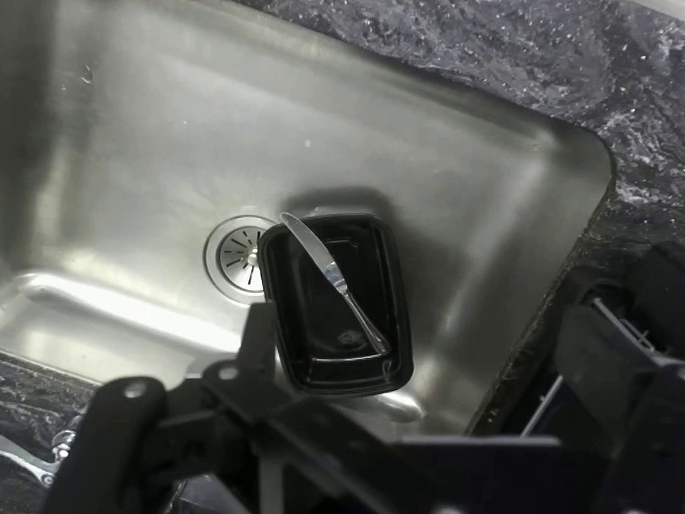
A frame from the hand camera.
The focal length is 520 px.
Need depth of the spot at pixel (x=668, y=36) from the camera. Roughly 37.7 cm.
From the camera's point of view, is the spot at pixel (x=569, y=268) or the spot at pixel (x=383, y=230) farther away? The spot at pixel (x=383, y=230).
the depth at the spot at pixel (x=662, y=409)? Roughly 9.8 cm.
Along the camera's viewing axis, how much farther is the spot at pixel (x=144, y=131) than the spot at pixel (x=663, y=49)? Roughly 17.7 cm.
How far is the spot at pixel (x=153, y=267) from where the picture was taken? Roughly 62.2 cm.
